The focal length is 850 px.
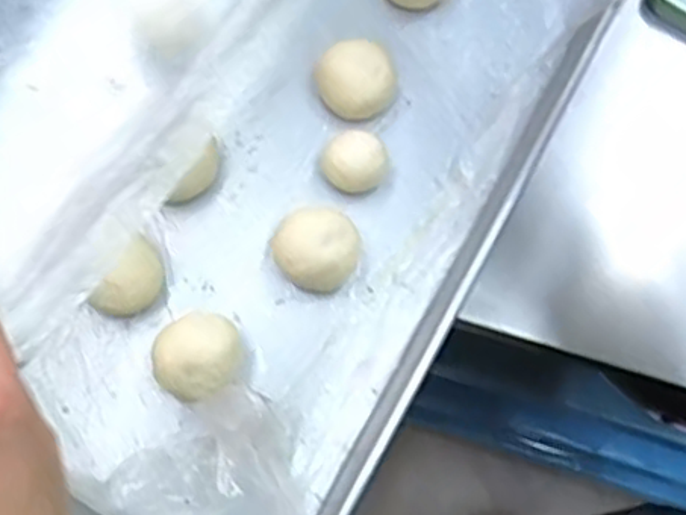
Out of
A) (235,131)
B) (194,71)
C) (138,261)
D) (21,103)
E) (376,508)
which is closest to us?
(194,71)

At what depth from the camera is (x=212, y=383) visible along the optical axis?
1.779ft

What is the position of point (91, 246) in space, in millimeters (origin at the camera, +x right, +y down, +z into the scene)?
(-117, -5, 391)

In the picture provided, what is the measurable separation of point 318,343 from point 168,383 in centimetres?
10.3

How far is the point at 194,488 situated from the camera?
54.3cm

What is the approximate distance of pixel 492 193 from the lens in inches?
23.30

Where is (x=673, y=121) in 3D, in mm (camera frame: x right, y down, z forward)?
(250, -103, 647)

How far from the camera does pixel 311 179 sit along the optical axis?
2.025 feet

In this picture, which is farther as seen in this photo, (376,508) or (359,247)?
(376,508)

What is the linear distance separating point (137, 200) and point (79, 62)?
11.9 cm

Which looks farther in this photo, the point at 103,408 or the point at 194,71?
the point at 103,408

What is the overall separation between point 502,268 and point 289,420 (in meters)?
0.179

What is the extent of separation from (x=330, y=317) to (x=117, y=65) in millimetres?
221

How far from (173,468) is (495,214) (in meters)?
0.268

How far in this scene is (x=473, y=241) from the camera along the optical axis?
57.7 centimetres

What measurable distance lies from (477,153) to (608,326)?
15.1 centimetres

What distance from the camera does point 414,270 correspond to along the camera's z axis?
1.940 ft

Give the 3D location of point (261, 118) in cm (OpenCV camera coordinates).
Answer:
(-6.1, -10.3, 62.7)

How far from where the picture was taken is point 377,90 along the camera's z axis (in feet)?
2.023

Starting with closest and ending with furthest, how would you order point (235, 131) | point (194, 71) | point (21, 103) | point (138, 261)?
point (194, 71)
point (21, 103)
point (138, 261)
point (235, 131)

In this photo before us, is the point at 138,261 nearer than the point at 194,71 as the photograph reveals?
No

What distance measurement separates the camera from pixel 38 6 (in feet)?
1.541

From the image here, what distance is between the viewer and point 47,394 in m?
0.567
